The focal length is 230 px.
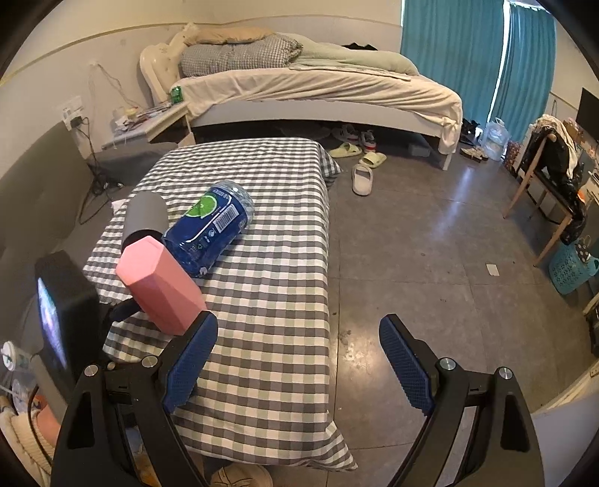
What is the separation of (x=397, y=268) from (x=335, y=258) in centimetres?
26.5

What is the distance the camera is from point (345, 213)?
3.616 ft

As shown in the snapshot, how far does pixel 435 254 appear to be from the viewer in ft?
3.05

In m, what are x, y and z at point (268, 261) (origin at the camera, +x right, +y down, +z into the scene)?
(-0.036, 0.012, 0.277)

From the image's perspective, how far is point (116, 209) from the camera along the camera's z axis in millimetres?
635

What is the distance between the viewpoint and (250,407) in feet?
0.56

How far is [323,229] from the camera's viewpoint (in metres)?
0.32

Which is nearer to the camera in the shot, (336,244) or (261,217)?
(261,217)

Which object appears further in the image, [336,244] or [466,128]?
[466,128]

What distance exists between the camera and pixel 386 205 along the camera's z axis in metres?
1.14

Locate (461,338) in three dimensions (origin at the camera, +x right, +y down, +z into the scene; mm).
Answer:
(615, 332, 672)

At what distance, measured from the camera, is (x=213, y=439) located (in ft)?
0.48

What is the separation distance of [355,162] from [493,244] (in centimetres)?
100.0

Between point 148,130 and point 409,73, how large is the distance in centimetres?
192.4

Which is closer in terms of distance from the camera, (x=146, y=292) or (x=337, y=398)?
(x=146, y=292)

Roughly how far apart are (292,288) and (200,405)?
0.523 ft

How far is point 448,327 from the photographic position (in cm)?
71.0

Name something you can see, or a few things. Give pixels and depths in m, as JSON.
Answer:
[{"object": "hexagonal cup", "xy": [161, 287], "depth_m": 0.165}, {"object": "plastic bottle", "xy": [210, 232], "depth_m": 0.237}, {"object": "checked tablecloth", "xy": [270, 285], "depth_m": 0.256}, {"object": "bed", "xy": [318, 90], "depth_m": 1.122}]
